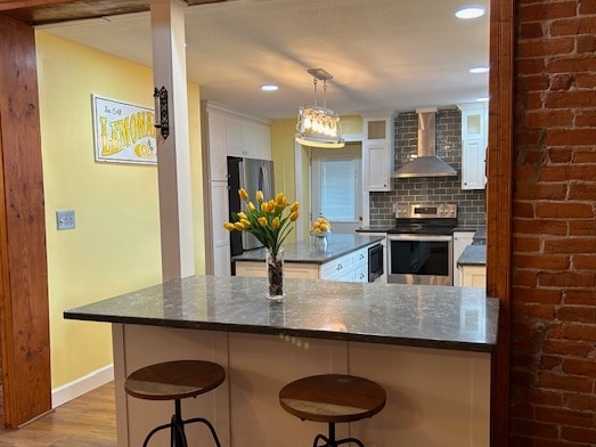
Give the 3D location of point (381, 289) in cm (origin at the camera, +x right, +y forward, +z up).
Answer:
(40, 244, -31)

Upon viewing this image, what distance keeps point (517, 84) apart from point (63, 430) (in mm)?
2948

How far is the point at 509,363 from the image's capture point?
6.80 ft

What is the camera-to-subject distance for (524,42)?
6.57 feet

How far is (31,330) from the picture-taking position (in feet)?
10.1

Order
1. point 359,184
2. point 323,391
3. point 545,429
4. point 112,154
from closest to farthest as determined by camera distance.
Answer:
point 323,391, point 545,429, point 112,154, point 359,184

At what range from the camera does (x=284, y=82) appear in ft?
15.4

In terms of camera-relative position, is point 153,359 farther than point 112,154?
No

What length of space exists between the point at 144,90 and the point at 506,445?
3554 millimetres

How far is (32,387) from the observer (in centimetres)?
309

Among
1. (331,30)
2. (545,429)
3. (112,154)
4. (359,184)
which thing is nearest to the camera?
(545,429)

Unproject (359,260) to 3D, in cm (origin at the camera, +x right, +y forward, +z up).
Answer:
(61, 509, -37)

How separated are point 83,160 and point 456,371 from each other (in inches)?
112

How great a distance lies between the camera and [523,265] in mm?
2052

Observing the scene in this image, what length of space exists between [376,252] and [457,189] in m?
1.52

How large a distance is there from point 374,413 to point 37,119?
268cm

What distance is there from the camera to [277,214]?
224 centimetres

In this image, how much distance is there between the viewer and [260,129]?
6917 mm

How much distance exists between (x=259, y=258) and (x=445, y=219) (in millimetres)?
3250

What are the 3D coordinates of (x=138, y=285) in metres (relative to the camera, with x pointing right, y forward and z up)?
(-1.26, 4.11, -0.49)

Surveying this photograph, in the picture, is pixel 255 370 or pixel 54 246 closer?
pixel 255 370

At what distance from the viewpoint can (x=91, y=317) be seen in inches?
80.9

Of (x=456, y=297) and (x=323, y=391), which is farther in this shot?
(x=456, y=297)
